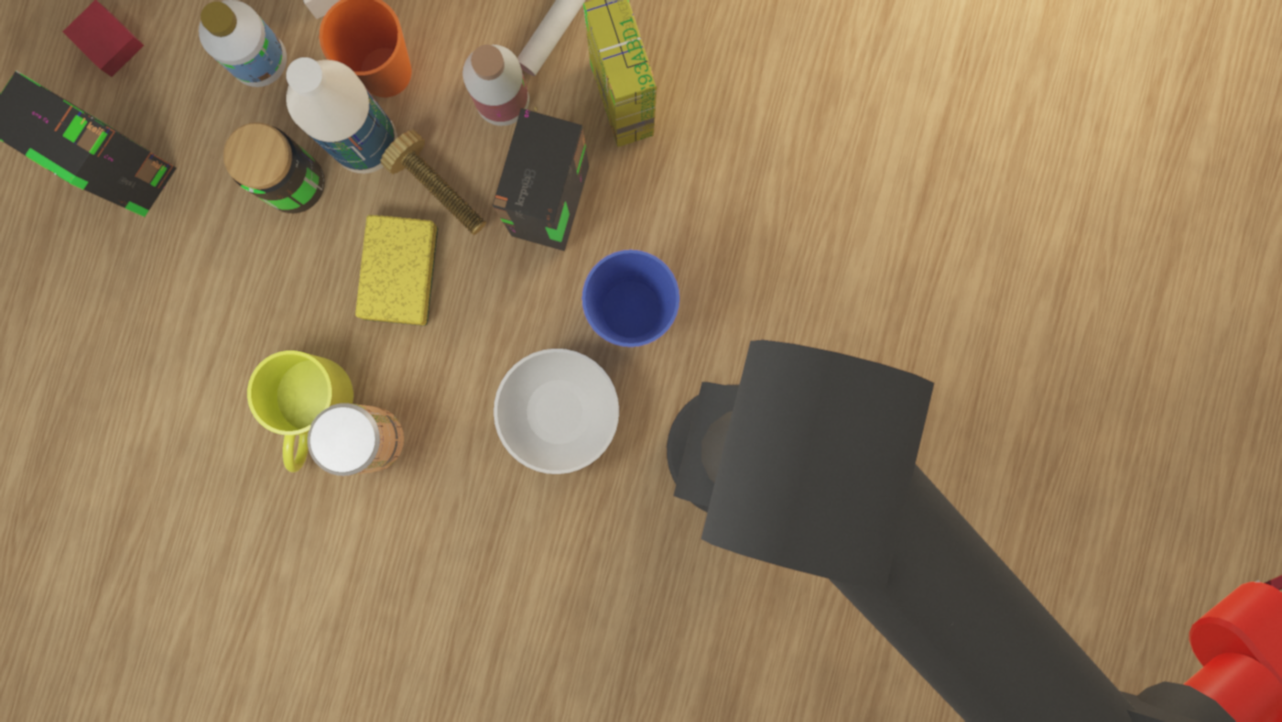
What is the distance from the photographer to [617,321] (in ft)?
3.981

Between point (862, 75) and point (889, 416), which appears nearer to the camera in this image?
point (889, 416)

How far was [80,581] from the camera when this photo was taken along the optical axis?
3.930 ft

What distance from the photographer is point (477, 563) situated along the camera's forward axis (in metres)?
1.201

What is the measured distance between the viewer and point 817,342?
1.217m

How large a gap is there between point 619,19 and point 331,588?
0.622 m

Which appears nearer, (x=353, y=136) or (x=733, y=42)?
(x=353, y=136)

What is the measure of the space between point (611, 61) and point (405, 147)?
0.247 metres

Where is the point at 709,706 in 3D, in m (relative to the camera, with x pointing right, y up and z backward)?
(0.068, -0.346, -1.193)

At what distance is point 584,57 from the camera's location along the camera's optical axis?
4.052 feet

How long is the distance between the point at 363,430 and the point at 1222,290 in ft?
2.857

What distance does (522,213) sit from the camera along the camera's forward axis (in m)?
1.057

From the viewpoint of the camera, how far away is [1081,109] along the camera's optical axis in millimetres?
1234

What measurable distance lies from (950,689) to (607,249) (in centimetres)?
67.3

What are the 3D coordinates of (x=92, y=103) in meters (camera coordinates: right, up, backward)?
(-0.566, 0.265, -1.229)

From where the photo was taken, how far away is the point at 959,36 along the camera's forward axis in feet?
4.063
